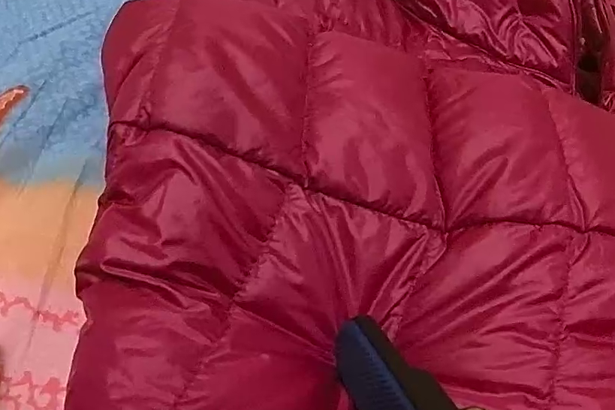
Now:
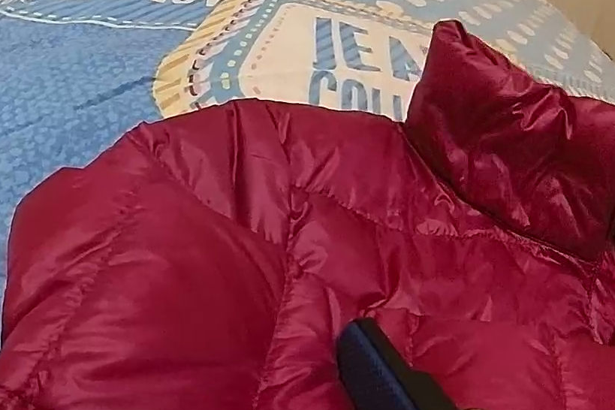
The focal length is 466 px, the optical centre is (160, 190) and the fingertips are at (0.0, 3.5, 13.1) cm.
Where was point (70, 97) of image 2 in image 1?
out of view
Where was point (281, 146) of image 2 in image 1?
out of view
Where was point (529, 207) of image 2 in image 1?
[507, 40]
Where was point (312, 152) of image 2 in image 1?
out of view
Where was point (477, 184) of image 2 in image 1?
[461, 26]
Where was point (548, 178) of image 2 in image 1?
[518, 22]
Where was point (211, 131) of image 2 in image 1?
out of view
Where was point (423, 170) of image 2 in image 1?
[415, 20]
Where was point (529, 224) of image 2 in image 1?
[510, 53]
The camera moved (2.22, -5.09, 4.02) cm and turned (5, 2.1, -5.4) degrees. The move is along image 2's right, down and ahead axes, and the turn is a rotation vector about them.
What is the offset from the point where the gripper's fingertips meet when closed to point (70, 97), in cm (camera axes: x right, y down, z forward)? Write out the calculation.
Match in image 1: out of view, so can't triangulate
Depth by eye ≈ 23.0 cm
Right of the camera ≈ -4.6 cm
Down from the camera ≈ -4.8 cm
Offset = (right, down, depth) - fingertips = (-4.6, -4.8, 23.0) - (0.0, 3.5, 13.1) = (-4.6, -8.3, 9.9) cm
Between the fingers? no
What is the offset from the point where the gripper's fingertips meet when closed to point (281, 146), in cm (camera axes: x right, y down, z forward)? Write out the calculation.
Match in image 1: out of view, so can't triangulate
Depth by eye ≈ 15.2 cm
Right of the camera ≈ 4.1 cm
Down from the camera ≈ -1.5 cm
Offset = (right, down, depth) - fingertips = (4.1, -1.5, 15.2) - (0.0, 3.5, 13.1) = (4.1, -5.0, 2.1) cm
Between the fingers? no
